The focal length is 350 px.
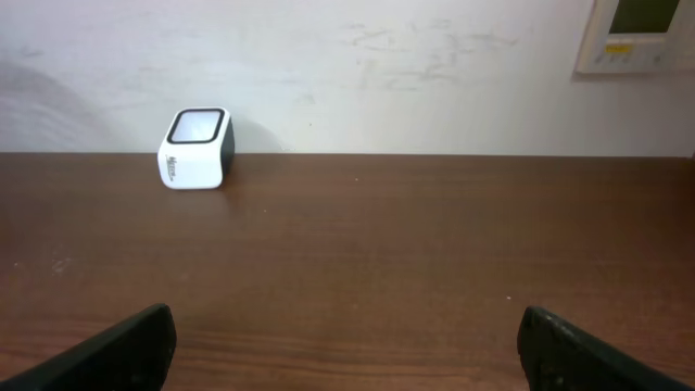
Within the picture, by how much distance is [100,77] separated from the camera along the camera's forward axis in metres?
0.585

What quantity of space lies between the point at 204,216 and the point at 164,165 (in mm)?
111

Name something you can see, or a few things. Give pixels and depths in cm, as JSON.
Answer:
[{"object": "wall", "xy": [380, 87], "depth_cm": 57.2}]

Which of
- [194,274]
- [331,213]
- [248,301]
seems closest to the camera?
[248,301]

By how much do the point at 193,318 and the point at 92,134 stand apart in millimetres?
512

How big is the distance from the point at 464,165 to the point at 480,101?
108mm

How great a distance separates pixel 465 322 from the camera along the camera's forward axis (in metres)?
0.305

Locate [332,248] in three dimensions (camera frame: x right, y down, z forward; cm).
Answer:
(-1.3, 6.1, 39.7)

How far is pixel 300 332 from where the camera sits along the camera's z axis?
0.297m

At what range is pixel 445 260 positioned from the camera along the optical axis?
14.81 inches

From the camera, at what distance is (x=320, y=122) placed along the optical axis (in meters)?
0.608

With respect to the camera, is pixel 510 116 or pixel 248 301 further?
pixel 510 116

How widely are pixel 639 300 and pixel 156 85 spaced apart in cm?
70.3

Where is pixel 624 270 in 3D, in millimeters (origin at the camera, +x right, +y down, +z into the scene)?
(288, 79, 358)

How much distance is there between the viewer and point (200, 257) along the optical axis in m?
0.385

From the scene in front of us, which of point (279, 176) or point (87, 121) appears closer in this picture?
point (279, 176)

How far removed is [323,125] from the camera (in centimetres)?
61.0

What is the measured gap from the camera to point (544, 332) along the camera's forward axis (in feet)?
0.270
